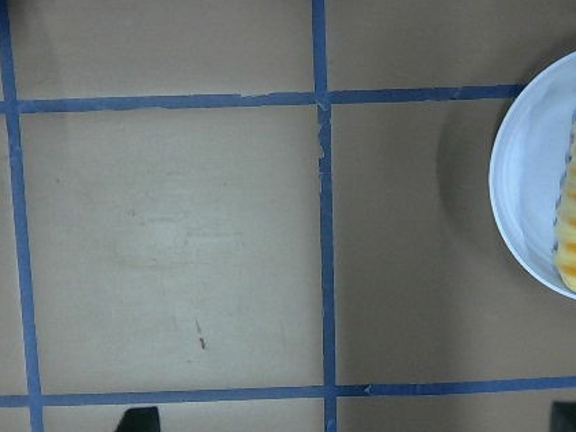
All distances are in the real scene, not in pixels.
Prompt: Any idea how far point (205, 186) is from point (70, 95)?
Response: 4.9 inches

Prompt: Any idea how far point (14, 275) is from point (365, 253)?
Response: 11.1 inches

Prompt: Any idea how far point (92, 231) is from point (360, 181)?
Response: 8.5 inches

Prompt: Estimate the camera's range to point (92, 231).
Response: 20.0 inches

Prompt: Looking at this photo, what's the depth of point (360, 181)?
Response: 19.6 inches

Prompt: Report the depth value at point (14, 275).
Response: 20.2 inches

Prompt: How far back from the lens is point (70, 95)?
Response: 19.2 inches

